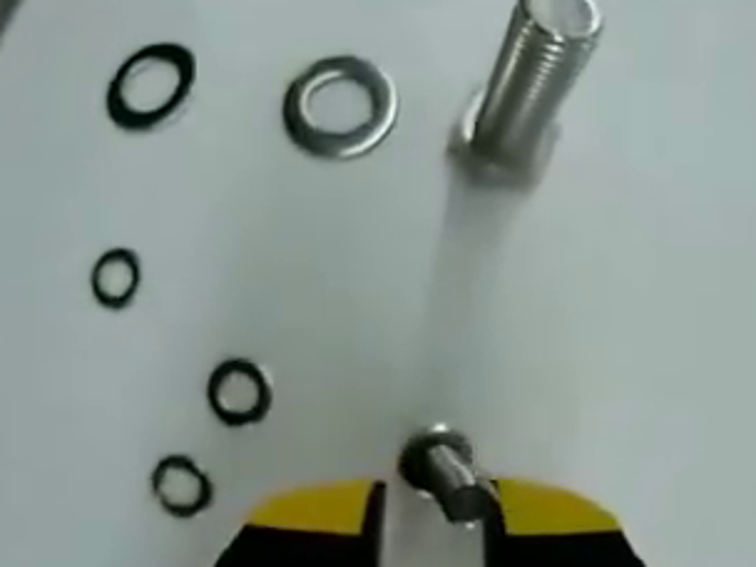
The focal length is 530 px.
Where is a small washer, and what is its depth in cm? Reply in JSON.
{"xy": [327, 142], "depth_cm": 15.4}
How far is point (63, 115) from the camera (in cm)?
15.4
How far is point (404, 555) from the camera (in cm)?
12.7
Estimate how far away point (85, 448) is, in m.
0.128
